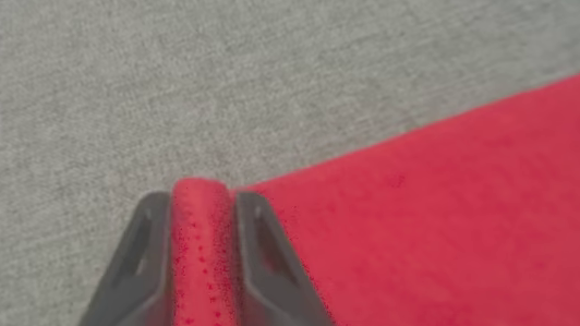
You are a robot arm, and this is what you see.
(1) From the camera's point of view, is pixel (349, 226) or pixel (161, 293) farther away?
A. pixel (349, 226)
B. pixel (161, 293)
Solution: A
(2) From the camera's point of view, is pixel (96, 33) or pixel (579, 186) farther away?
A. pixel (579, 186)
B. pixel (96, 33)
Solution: B
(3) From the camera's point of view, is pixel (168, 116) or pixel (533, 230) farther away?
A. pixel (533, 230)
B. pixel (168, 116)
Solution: B
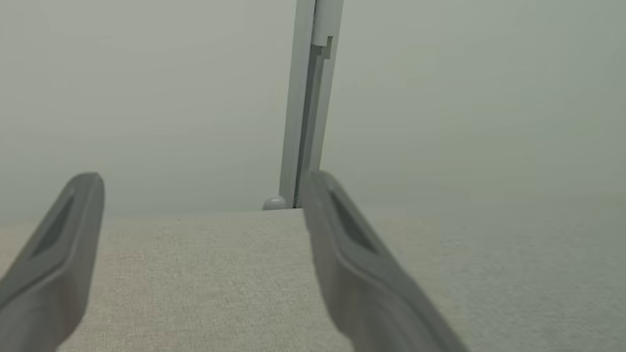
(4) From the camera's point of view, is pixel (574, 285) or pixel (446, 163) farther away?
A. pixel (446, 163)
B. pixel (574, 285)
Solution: A
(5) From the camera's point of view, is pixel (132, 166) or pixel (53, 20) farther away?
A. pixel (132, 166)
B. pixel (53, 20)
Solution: A
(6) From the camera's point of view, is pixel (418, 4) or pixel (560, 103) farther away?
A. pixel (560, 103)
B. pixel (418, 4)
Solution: A
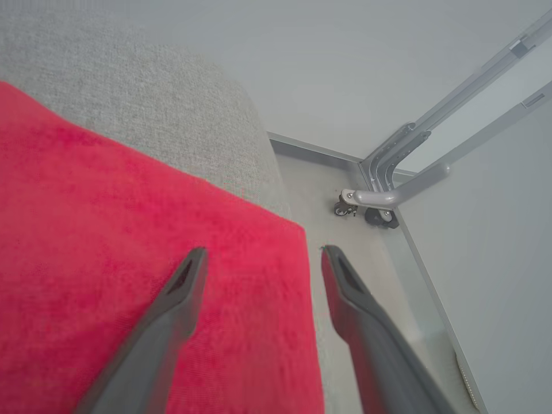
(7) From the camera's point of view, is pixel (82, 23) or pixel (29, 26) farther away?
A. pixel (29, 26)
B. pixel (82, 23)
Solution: B
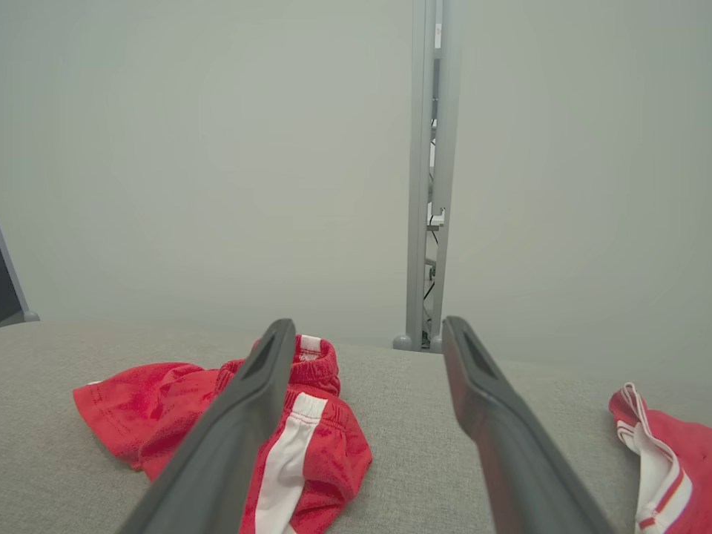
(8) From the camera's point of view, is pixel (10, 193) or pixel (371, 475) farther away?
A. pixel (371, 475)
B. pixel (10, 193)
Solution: B
